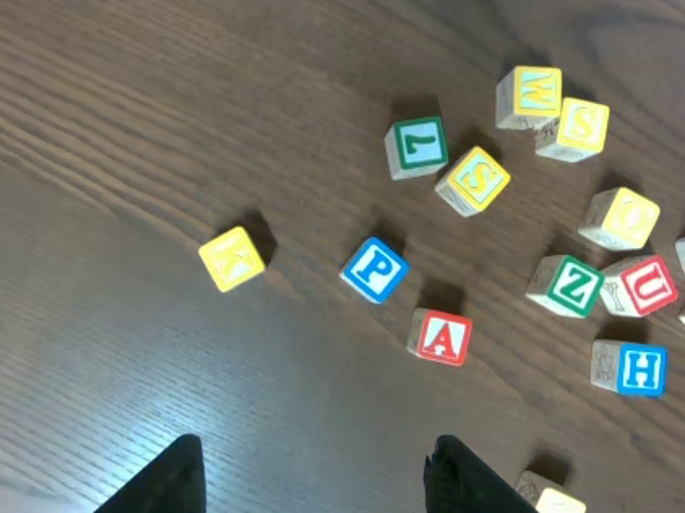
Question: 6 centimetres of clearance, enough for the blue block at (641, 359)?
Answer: Yes

